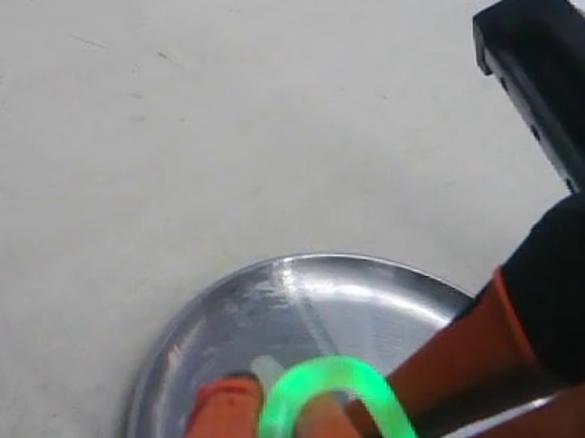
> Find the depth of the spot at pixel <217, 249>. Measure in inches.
18.8
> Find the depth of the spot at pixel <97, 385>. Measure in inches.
15.1
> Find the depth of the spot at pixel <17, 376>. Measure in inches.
14.7
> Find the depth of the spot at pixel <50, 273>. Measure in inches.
16.8
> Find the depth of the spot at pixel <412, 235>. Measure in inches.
21.4
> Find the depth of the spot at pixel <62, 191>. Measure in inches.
18.7
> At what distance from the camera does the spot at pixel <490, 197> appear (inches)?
23.8
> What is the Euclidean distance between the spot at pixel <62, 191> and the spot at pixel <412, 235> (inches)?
9.7
